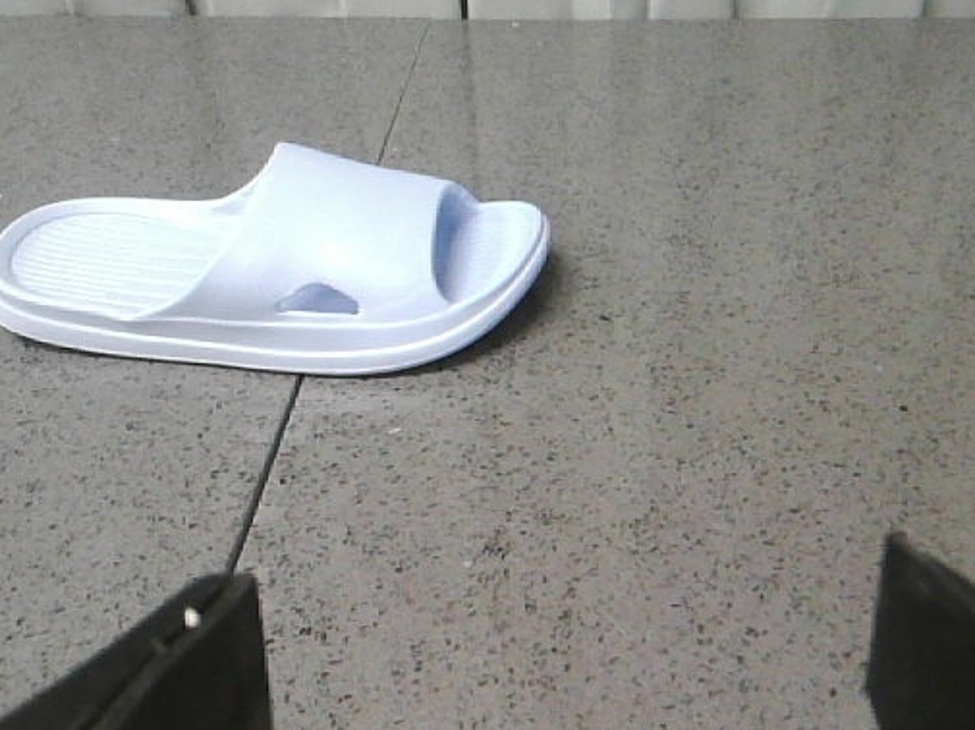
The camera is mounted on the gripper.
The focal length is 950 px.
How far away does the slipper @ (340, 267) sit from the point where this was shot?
37.4 centimetres

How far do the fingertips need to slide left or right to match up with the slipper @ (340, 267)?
left by 8.6 centimetres

